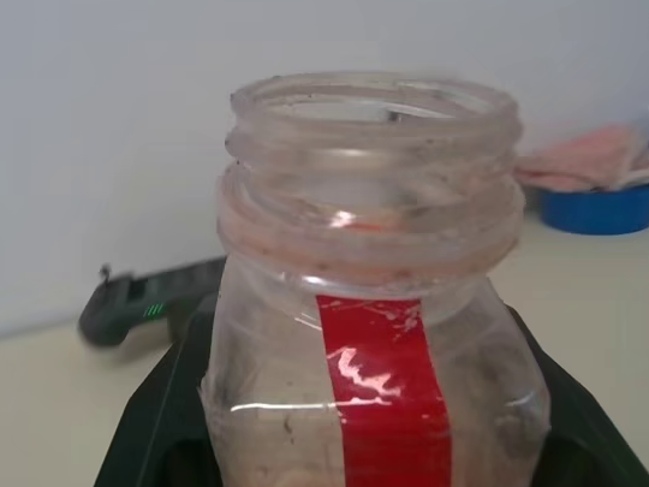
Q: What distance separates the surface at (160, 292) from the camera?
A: Its depth is about 17.1 in.
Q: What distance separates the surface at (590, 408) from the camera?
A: Its depth is about 2.8 in.
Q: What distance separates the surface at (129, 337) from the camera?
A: Its depth is about 18.8 in.
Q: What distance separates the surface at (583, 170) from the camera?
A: Its depth is about 21.2 in.
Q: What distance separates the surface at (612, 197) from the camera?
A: Its depth is about 21.0 in.
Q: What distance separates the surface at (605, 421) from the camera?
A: Its depth is about 2.8 in.
